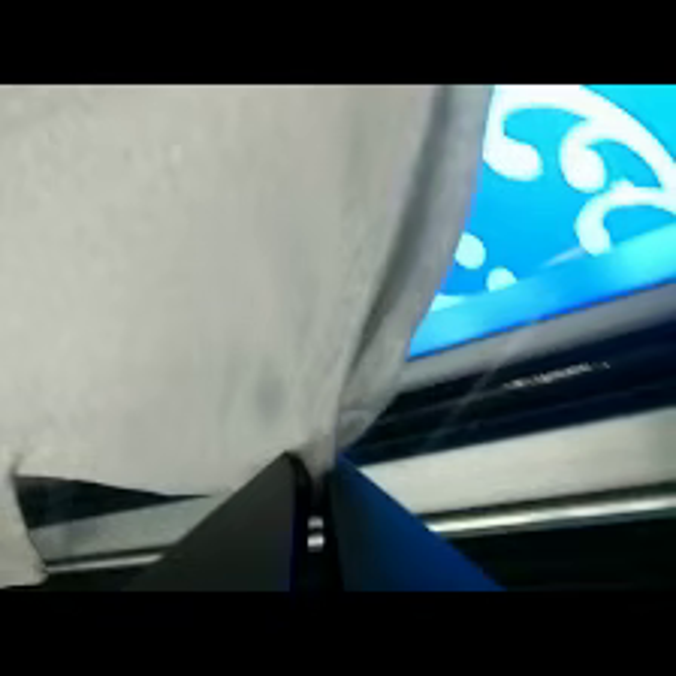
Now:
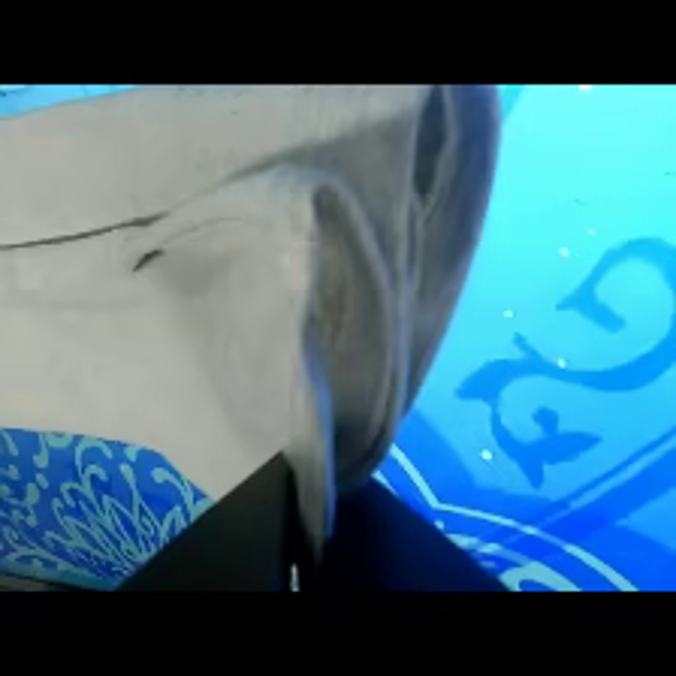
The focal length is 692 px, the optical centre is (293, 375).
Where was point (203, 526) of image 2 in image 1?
on the gripper
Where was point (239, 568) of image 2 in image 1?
on the gripper
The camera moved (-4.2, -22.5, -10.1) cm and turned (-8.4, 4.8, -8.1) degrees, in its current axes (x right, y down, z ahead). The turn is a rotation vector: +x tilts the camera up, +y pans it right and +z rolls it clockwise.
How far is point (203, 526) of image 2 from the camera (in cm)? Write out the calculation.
In image 1: it moves with the camera, so can't triangulate
Estimated depth ≈ 11.9 cm
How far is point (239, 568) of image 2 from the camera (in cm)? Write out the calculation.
In image 1: it moves with the camera, so can't triangulate
Estimated depth ≈ 10.4 cm
